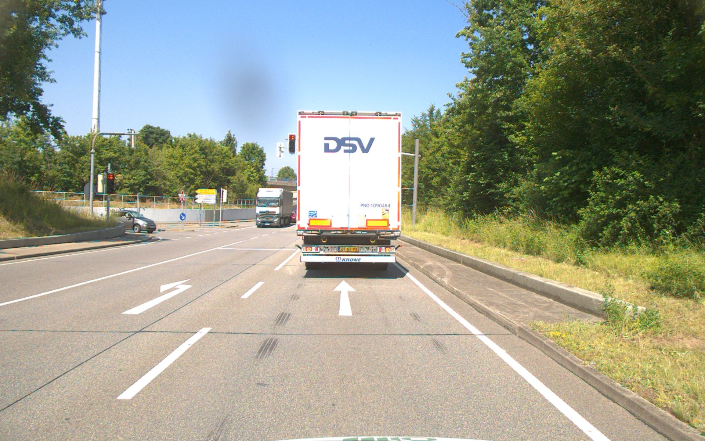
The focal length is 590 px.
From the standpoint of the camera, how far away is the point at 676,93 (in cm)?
1328

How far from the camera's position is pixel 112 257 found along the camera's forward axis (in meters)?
20.8

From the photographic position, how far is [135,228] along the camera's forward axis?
4111cm

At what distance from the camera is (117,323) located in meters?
8.45

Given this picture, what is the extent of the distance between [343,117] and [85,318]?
25.0ft

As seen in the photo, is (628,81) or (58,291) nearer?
(58,291)

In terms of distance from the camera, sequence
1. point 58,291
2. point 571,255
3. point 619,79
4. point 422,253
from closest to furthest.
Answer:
point 58,291 → point 571,255 → point 619,79 → point 422,253

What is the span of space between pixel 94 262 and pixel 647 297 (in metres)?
15.8

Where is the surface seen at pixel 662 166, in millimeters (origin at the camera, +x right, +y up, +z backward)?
(6789, 1069, -13208)

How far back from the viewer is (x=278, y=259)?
21308 mm

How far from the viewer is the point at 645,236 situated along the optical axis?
515 inches

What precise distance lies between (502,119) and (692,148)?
10.7 m

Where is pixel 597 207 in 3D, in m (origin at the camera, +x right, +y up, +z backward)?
(5.61, 0.21, -13.92)

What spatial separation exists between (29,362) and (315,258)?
10807 mm

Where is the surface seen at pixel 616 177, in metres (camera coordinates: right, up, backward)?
(6.39, 0.93, -14.66)

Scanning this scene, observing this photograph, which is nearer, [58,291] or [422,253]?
[58,291]

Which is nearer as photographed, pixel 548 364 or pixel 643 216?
pixel 548 364

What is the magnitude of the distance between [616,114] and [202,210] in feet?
204

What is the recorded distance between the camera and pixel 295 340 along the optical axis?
24.7 ft

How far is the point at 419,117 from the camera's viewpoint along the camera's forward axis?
55.4m

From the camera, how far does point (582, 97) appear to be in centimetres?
1721

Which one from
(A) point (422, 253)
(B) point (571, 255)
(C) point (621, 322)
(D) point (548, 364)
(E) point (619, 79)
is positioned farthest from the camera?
(A) point (422, 253)

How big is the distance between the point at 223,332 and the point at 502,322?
3.98 m
